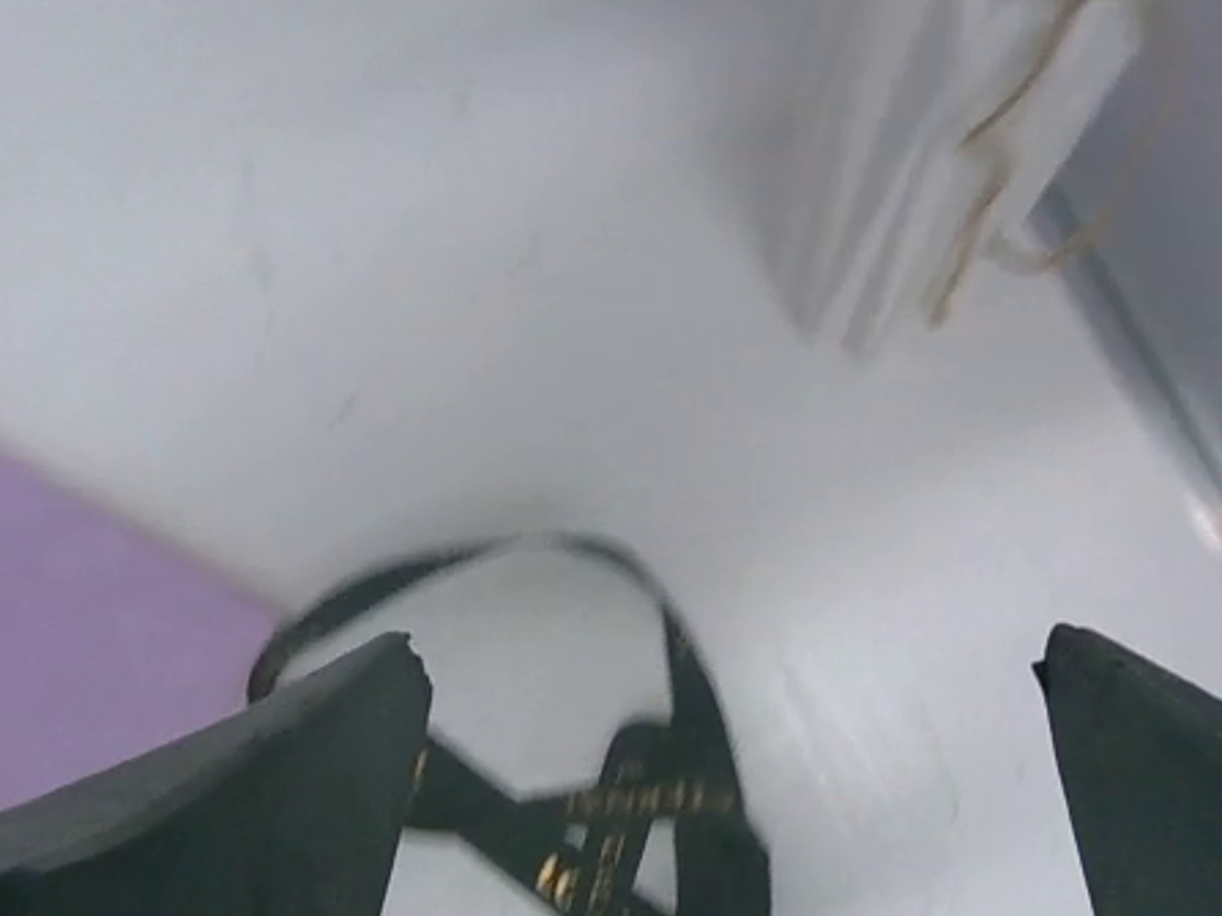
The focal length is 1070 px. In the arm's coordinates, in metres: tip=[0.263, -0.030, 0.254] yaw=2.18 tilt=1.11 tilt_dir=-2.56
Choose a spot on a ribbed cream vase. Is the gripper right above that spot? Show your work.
Ribbed cream vase: at (958, 108)
Going straight down, the gripper lands at: (703, 722)
Offset right in the picture ≈ 0.059 m
Offset up in the picture ≈ 0.144 m
Picture right, in the arm's axes = (cos(yaw), sin(yaw)) = (cos(2.18), sin(2.18)) = (-0.572, 0.820)
Picture up, in the arm's axes = (-sin(yaw), cos(yaw)) = (-0.820, -0.572)
Move = offset right × picture right + offset up × picture up = 0.059 × (-0.572, 0.820) + 0.144 × (-0.820, -0.572) = (-0.152, -0.034) m
Target = tip + move = (0.263, -0.030) + (-0.152, -0.034) = (0.111, -0.064) m
Distance to move = √((-0.152)² + (-0.034)²) = 0.156 m
Lined up (within 0.02 m)? 0.156 ≥ 0.02, so no
